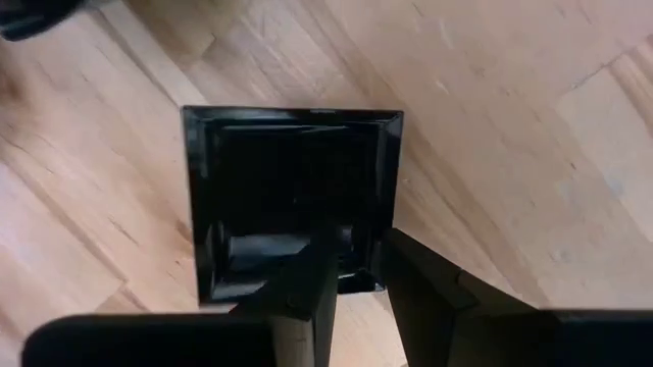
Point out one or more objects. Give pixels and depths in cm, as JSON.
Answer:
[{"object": "square plate", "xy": [294, 194], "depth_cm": 11.5}]

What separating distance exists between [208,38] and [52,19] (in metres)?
0.042

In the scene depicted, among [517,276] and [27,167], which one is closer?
[517,276]

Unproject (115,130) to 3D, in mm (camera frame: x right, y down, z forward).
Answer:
(-86, -21, 129)

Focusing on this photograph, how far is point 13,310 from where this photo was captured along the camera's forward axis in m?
0.165

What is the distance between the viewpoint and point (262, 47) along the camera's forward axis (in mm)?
111

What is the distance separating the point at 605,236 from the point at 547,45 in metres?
0.065

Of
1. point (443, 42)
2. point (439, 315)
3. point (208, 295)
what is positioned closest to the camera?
point (439, 315)

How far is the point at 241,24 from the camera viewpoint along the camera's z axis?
111 mm

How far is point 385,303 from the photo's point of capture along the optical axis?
0.129 m

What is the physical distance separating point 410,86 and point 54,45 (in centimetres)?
13.3

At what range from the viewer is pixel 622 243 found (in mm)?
109

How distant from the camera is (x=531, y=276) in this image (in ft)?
0.384

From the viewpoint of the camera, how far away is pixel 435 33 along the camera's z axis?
0.102 metres

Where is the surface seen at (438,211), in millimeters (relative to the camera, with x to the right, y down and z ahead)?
(37, 10, 116)

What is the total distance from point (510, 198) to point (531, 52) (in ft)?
0.151

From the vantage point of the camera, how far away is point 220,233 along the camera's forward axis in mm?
119

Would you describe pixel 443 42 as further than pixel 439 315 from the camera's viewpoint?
Yes
